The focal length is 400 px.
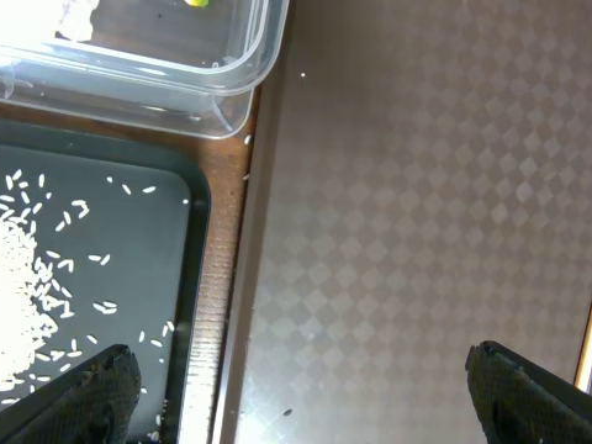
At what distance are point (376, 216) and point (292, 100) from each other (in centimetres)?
9.0

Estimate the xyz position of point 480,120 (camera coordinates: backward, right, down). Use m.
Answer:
(-0.272, 0.126, -0.070)

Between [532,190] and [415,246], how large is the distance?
0.10 metres

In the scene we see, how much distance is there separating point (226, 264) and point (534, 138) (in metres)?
0.23

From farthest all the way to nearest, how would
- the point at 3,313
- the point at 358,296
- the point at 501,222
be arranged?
1. the point at 501,222
2. the point at 358,296
3. the point at 3,313

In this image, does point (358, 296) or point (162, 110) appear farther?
point (358, 296)

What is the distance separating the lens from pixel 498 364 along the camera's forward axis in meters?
0.08

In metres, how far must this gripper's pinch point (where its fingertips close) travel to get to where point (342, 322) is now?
0.17

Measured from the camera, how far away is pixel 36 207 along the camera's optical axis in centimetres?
21.2

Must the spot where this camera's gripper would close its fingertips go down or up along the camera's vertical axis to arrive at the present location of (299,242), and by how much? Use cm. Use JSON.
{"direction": "up", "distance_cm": 2.1}

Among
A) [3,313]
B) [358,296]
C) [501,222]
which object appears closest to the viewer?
[3,313]

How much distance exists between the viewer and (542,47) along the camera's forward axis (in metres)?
0.28

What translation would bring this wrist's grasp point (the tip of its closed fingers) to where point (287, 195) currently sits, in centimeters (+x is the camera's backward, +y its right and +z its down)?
(-14.8, -0.5, -5.0)

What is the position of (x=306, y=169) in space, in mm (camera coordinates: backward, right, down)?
(-245, 6, -32)

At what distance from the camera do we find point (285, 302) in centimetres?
24.7

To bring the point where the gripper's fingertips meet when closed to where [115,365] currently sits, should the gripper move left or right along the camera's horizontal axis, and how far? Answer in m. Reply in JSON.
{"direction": "left", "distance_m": 0.042}

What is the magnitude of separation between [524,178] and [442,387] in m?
0.16

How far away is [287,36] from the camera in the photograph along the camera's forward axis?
0.24 metres

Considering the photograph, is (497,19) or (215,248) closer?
(215,248)

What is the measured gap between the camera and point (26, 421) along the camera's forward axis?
2.53 inches

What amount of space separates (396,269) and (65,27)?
0.754ft

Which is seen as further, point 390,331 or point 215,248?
point 390,331

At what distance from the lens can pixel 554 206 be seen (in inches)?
11.44

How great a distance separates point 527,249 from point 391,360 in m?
0.13

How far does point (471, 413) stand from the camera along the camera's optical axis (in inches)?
11.23

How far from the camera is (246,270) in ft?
0.79

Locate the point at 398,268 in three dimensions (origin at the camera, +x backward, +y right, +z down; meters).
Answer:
(-0.264, 0.068, 0.031)
